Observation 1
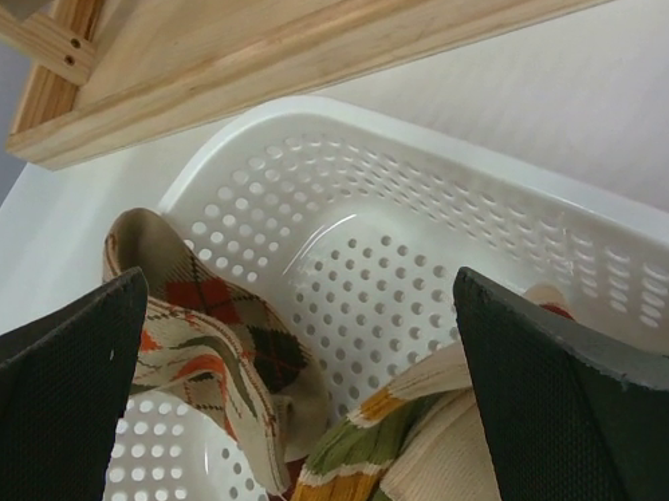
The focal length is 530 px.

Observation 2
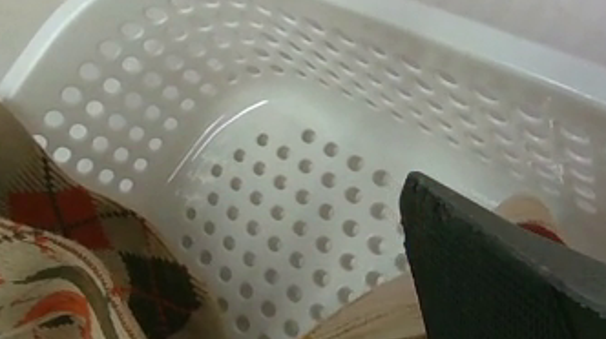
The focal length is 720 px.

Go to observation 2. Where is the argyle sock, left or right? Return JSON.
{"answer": "left"}

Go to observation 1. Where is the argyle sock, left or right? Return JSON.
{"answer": "left"}

